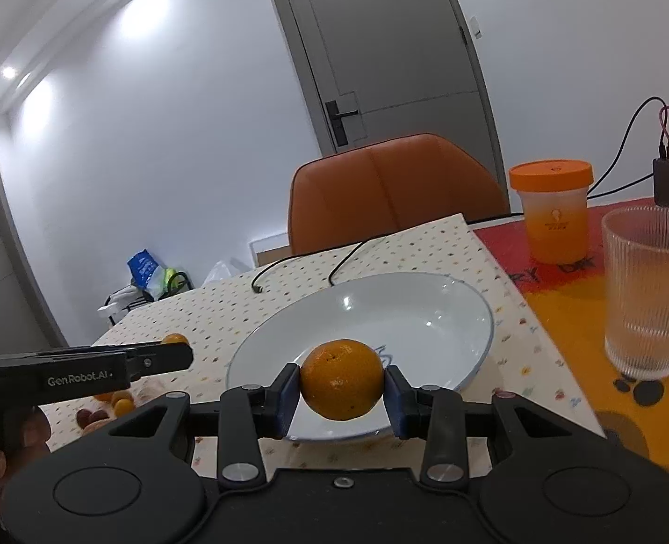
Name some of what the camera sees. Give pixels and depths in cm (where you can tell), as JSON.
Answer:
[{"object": "orange-lidded jar", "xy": [553, 213], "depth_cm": 31.5}, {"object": "ribbed glass", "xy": [651, 297]}]

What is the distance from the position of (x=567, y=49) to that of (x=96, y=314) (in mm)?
3113

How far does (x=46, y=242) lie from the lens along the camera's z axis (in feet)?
6.812

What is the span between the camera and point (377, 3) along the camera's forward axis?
4.461ft

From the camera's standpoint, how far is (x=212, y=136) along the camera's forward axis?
1.709 meters

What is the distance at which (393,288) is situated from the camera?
1.084ft

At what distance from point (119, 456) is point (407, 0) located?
194.0 cm

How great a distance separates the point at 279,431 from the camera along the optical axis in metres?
0.092

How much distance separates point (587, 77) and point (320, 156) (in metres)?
1.300

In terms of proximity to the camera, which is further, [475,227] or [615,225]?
[475,227]

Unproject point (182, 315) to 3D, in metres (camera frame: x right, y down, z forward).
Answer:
(-0.251, 0.069, 0.534)

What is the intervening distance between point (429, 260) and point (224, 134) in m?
1.615

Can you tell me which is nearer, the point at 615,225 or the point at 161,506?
the point at 161,506

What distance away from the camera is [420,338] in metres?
0.279

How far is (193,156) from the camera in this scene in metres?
1.759

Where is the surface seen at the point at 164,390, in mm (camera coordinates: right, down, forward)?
(-186, 127, 332)

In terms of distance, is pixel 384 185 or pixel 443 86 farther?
pixel 443 86

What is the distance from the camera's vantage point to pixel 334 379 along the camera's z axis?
12.0 centimetres
